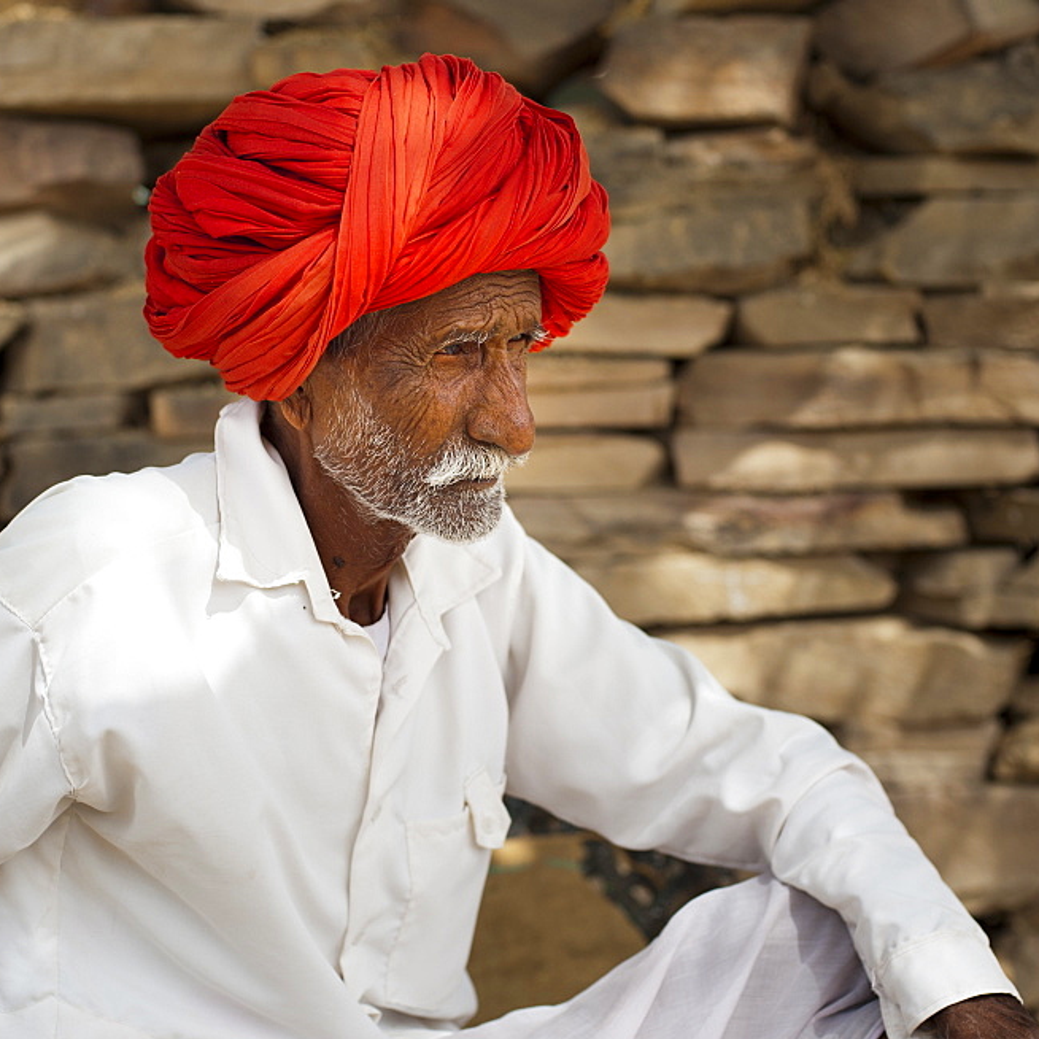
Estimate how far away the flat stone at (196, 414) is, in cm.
315.2
